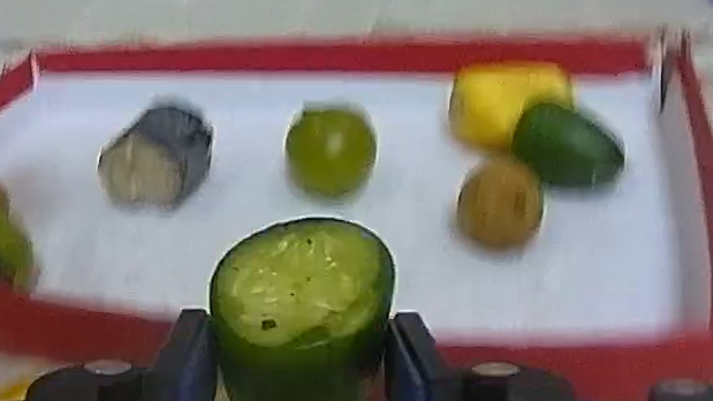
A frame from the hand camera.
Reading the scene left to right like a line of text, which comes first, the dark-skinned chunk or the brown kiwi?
the dark-skinned chunk
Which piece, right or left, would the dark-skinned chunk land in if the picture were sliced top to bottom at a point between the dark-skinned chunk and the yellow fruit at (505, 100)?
left
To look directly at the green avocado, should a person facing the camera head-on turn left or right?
left
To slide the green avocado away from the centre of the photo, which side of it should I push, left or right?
left
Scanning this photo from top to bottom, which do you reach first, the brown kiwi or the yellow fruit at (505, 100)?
the yellow fruit
